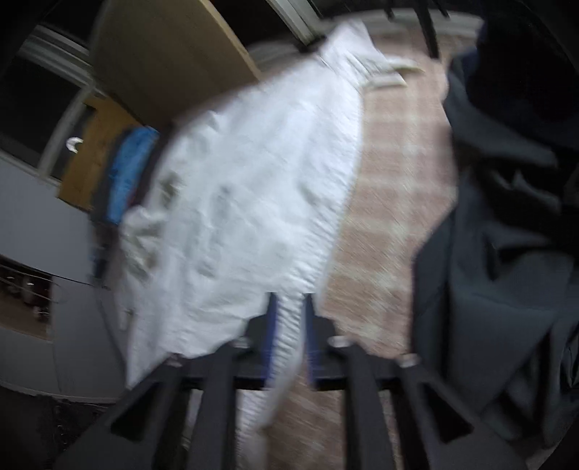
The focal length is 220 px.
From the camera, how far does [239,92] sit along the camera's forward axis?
1.081 ft

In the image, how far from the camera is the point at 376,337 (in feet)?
0.456

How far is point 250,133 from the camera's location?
9.60 inches

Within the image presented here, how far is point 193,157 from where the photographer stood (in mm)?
267

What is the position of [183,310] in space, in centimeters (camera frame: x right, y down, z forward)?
(-11.2, 7.1, 20.7)

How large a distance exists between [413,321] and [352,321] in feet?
0.148

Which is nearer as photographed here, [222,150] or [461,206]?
[461,206]

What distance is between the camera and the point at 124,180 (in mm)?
364

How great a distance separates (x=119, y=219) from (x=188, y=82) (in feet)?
1.083

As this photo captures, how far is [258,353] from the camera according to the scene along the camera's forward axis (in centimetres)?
7.7

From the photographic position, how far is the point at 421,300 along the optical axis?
122mm

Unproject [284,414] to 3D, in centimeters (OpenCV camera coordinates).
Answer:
(-0.5, 15.0, 15.2)

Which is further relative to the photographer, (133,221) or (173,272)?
(133,221)

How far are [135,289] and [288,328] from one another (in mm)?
308

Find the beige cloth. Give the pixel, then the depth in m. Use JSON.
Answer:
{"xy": [391, 203], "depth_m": 0.159}

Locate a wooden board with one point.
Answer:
(163, 54)

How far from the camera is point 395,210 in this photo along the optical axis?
0.513 feet

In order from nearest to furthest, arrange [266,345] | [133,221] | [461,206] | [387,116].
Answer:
[266,345] < [461,206] < [387,116] < [133,221]

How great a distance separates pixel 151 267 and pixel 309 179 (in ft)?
0.885
